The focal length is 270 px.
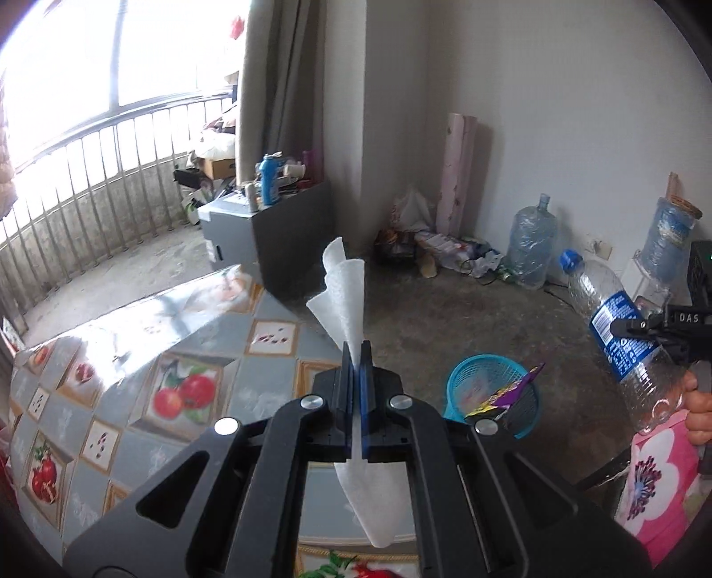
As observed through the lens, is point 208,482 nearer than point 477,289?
Yes

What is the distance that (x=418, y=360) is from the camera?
2.933 feet

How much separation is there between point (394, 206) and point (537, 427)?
1286 millimetres

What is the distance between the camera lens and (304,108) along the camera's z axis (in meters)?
1.212

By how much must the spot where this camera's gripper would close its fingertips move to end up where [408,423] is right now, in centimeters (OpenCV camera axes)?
(1.5, 0.6, -5.9)

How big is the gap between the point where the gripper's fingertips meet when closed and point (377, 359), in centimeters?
80.4

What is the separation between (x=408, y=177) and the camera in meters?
1.523

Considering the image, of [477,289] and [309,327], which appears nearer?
[309,327]

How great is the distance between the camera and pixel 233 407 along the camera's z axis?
0.809ft

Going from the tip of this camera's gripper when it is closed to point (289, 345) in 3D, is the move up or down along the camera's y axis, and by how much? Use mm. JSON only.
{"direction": "down", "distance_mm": 42}

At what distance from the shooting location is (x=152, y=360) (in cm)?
28.0

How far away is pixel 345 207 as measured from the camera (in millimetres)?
1420

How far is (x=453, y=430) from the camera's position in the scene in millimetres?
72

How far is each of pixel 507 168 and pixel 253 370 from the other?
1.568 meters

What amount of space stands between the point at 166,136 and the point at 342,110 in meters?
1.448

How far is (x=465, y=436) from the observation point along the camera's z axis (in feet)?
0.226

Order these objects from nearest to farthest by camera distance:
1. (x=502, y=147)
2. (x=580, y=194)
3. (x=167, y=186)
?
(x=580, y=194), (x=502, y=147), (x=167, y=186)

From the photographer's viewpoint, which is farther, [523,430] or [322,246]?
[322,246]

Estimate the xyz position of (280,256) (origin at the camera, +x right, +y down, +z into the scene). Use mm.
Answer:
(-321, -110, 1102)

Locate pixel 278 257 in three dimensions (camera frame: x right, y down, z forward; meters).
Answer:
(-0.326, -0.105, 1.090)

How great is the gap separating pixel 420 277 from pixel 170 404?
120.8cm

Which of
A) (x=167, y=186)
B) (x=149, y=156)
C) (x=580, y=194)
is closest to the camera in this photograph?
(x=580, y=194)

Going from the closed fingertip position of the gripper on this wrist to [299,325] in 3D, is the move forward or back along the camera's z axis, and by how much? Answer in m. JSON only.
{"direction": "forward", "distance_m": 0.226}

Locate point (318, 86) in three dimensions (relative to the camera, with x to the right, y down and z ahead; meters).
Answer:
(-0.204, -1.024, 1.146)

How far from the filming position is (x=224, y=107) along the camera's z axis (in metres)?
1.713

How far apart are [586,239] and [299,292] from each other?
154.6 centimetres

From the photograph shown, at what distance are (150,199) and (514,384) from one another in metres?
2.418
